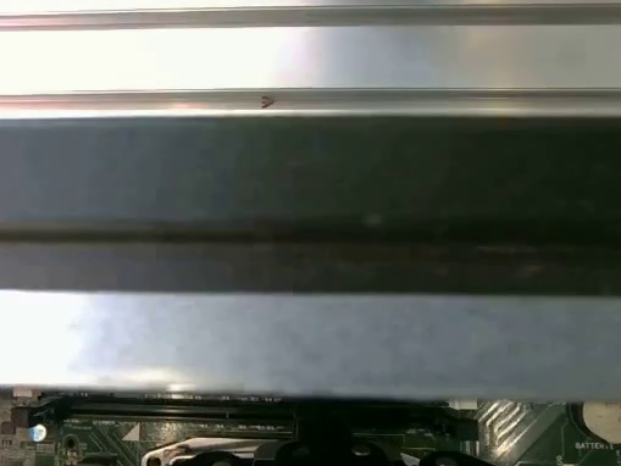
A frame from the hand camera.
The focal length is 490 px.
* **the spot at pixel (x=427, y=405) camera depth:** 0.173 m
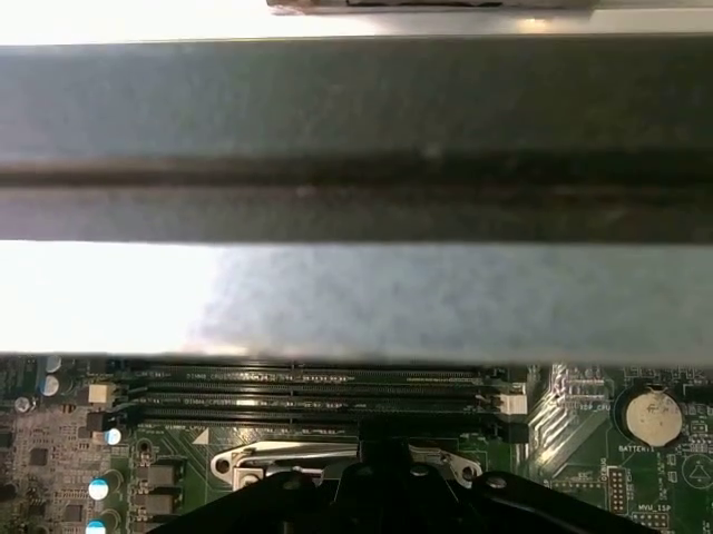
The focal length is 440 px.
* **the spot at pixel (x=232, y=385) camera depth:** 0.171 m
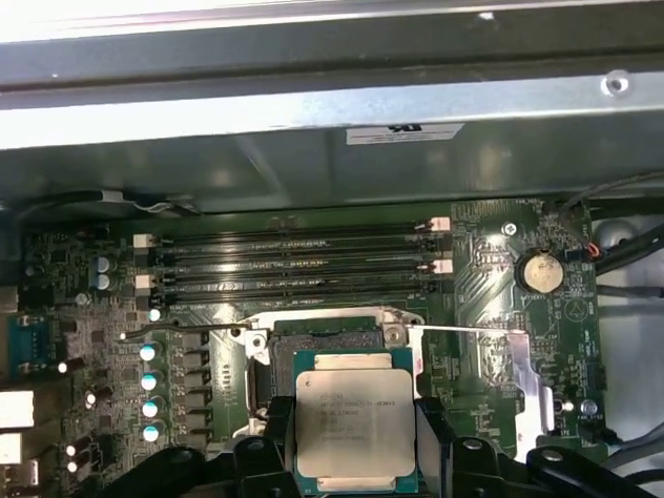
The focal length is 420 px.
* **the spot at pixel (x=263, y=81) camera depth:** 0.073 m
